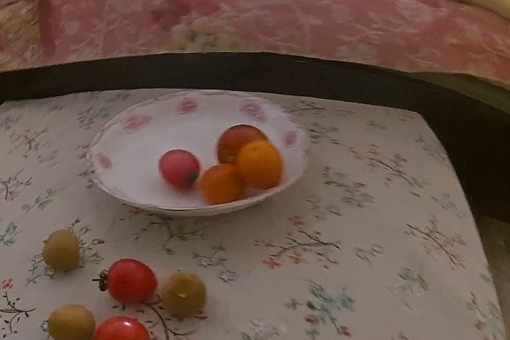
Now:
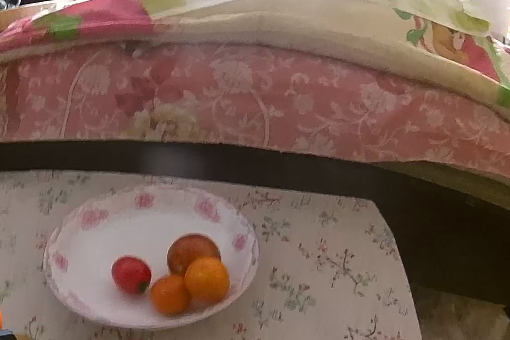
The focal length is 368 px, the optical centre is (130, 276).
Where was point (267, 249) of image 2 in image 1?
[317, 150]
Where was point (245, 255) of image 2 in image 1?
[297, 149]
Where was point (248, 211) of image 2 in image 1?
[295, 116]
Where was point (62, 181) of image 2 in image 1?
[101, 100]
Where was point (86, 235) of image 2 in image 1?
[130, 139]
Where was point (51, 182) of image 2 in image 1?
[90, 102]
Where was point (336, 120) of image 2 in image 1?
[375, 29]
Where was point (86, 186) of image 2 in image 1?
[127, 101]
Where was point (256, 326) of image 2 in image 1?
[313, 219]
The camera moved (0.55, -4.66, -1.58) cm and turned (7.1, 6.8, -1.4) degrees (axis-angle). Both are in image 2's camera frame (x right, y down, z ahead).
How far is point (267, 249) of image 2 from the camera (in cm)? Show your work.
In image 1: (317, 150)
Lens distortion: too large to triangulate
Estimated depth ≈ 33.5 cm
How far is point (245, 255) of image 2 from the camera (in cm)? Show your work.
In image 1: (297, 149)
Lens distortion: too large to triangulate
Estimated depth ≈ 29.1 cm
